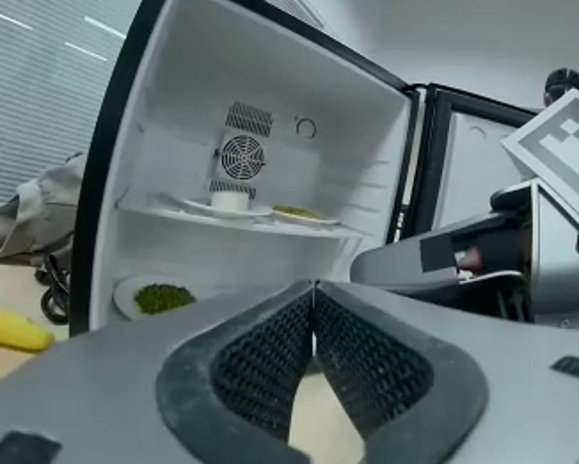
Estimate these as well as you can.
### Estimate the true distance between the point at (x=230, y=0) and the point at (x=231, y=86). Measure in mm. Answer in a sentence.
A string stretched from the point at (x=230, y=0) to the point at (x=231, y=86) would measure 219mm.

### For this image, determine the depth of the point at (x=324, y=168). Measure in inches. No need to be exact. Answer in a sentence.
The point at (x=324, y=168) is at a depth of 21in.

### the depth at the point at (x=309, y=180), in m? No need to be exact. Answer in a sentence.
The distance from the camera to the point at (x=309, y=180) is 0.56m.

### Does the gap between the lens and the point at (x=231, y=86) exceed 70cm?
No

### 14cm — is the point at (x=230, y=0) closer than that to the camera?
No

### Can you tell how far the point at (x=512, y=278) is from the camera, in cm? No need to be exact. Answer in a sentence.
Relative to the camera, the point at (x=512, y=278) sits at a depth of 12cm.

